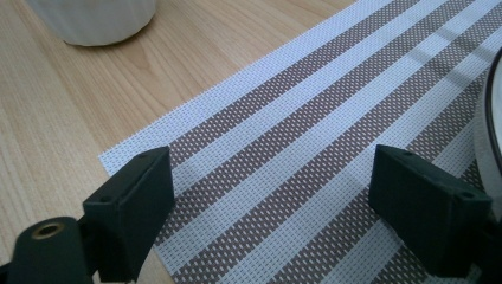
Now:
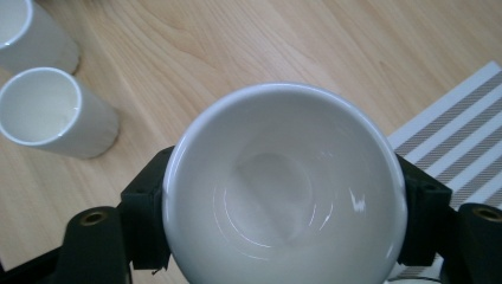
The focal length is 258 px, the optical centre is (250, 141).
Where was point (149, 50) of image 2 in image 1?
out of view
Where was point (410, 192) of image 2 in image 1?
on the gripper
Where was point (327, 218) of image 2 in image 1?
out of view
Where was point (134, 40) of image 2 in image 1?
out of view
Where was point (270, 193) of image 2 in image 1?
out of view
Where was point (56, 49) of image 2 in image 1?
out of view
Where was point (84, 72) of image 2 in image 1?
out of view
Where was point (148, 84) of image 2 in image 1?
out of view
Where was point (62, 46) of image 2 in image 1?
out of view
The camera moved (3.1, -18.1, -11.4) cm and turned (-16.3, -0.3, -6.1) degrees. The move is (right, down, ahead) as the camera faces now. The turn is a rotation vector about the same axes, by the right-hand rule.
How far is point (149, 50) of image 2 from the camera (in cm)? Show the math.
Same point in image 1: out of view, so can't triangulate
Depth by eye ≈ 27.8 cm
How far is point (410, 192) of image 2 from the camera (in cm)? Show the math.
Same point in image 1: it moves with the camera, so can't triangulate
Depth by eye ≈ 7.2 cm
